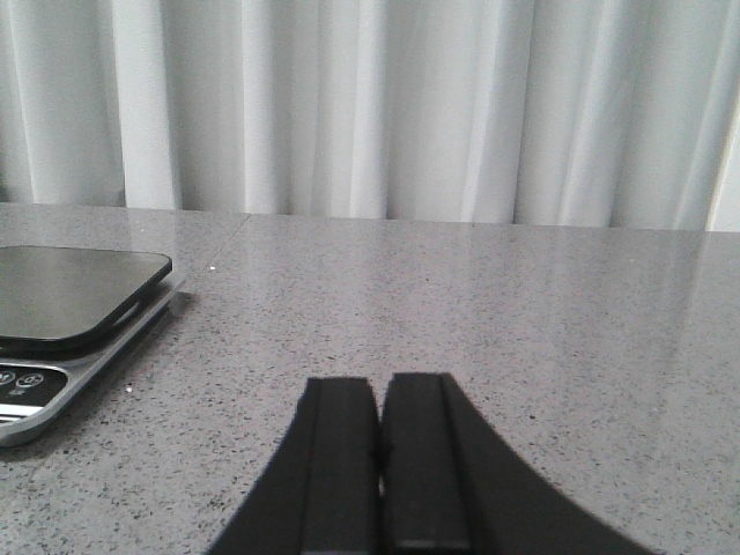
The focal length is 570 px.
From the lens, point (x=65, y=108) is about 68.1 cm away.
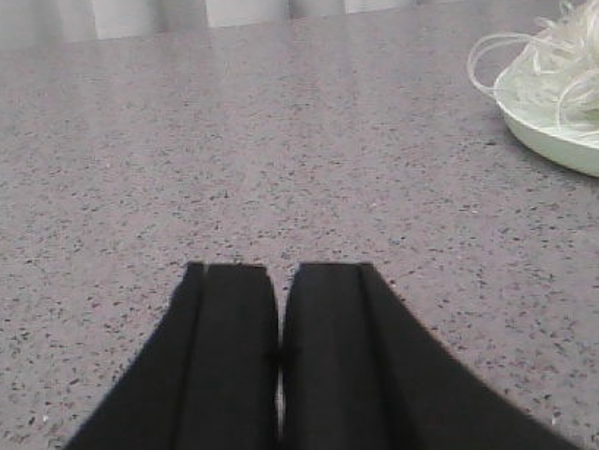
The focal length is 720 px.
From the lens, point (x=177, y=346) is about 9.1 cm away.
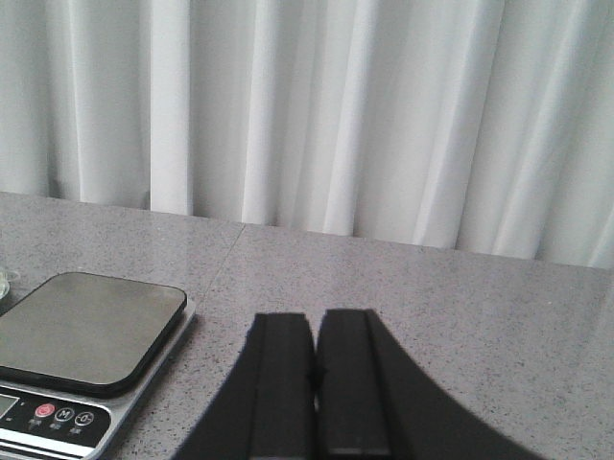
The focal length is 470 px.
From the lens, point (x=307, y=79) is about 68.4 cm away.
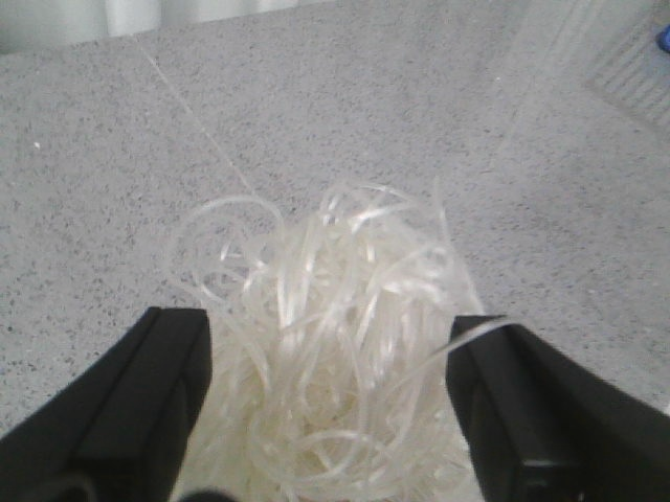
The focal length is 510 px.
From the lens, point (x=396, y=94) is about 41.8 cm away.
